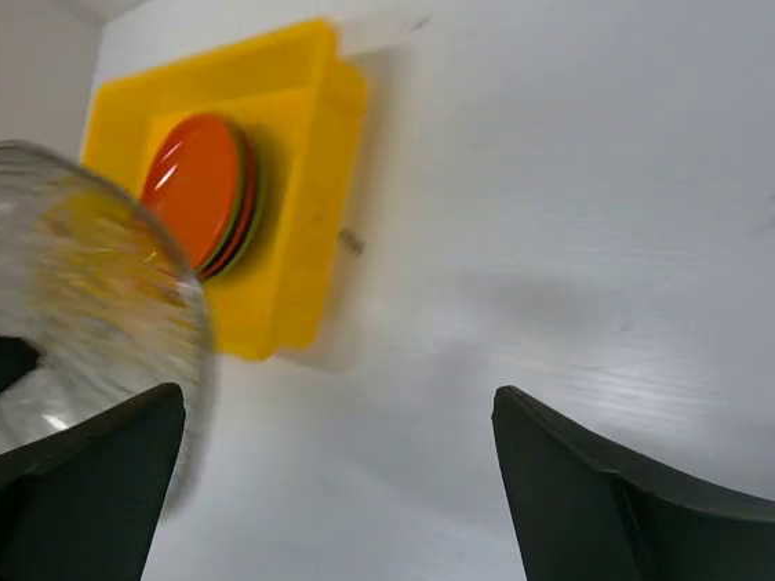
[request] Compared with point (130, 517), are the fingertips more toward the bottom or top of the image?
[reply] top
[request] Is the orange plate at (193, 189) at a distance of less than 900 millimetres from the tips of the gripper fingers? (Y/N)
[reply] Y
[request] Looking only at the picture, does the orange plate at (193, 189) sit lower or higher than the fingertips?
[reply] higher
